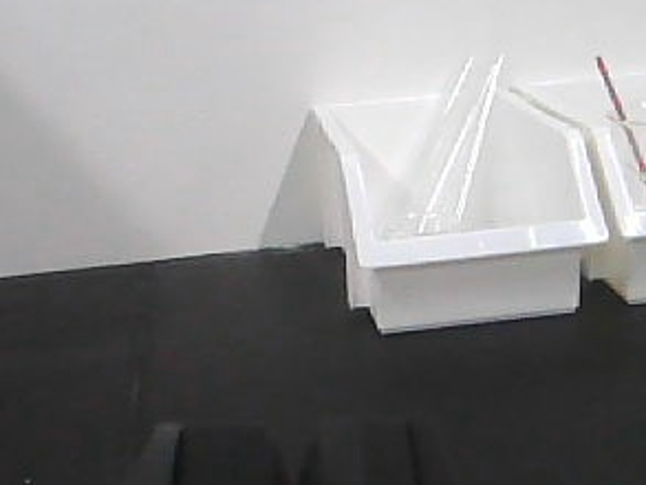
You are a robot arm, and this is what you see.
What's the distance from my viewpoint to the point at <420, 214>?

In this image, the depth of the point at <420, 214> is roughly 0.861 m.

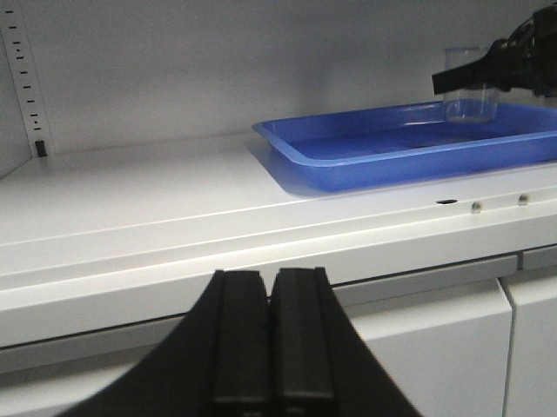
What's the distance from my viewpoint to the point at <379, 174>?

In this image, the depth of the point at <379, 174> is roughly 0.358 m.

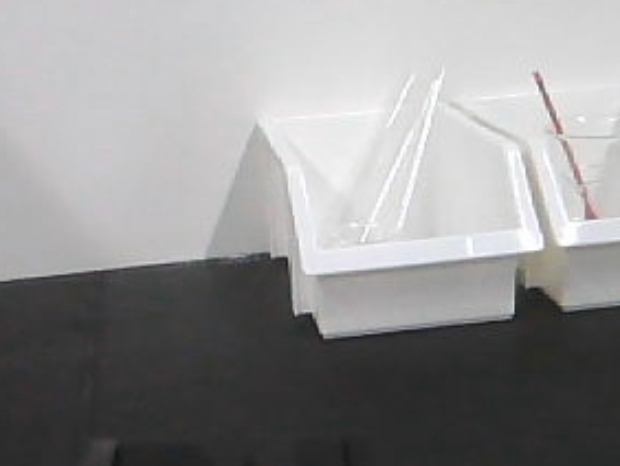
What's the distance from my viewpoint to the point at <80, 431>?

In this image, the depth of the point at <80, 431> is roughly 0.604 m.

